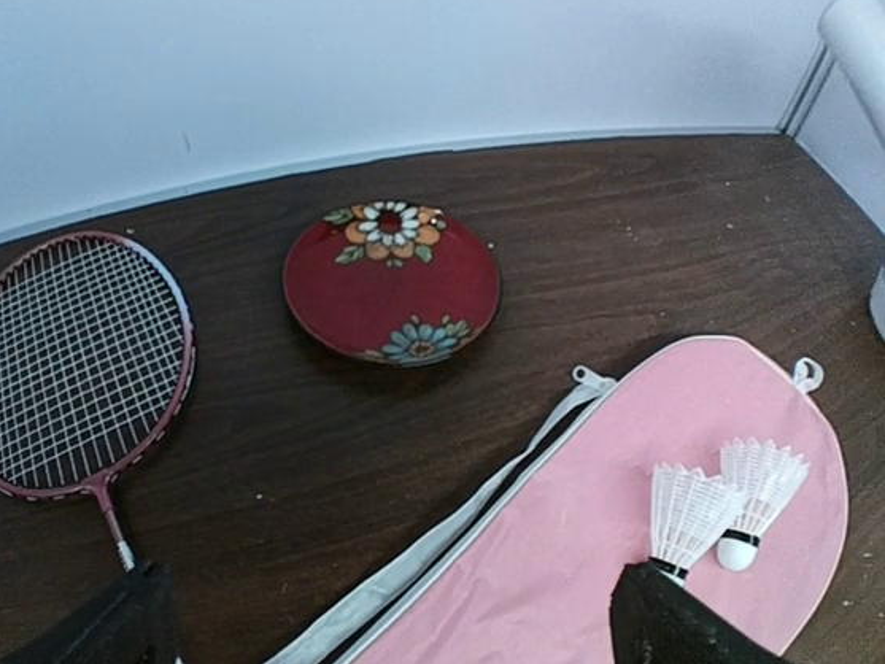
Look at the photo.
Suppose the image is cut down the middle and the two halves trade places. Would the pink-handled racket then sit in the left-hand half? No
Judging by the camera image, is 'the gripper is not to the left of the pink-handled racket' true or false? True
